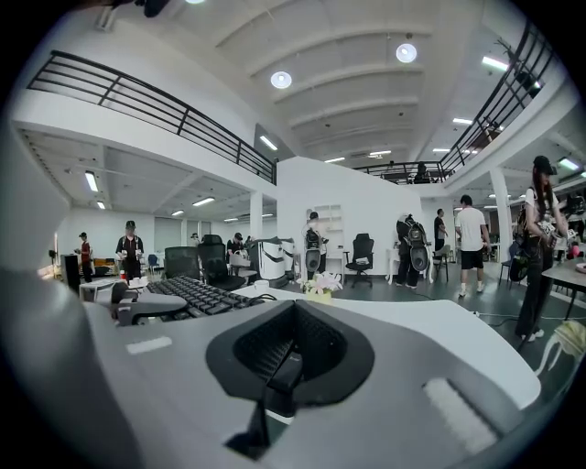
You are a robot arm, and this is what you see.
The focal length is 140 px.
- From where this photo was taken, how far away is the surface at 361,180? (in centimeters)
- Roughly 302.8 centimeters
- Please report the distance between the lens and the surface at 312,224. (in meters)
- Roughly 2.729 meters
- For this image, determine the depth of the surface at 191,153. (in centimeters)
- Roughly 182.4 centimeters
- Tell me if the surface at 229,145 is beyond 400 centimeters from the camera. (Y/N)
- N
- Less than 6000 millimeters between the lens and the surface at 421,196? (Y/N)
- Y
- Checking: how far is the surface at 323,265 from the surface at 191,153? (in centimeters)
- Roughly 316.5 centimeters
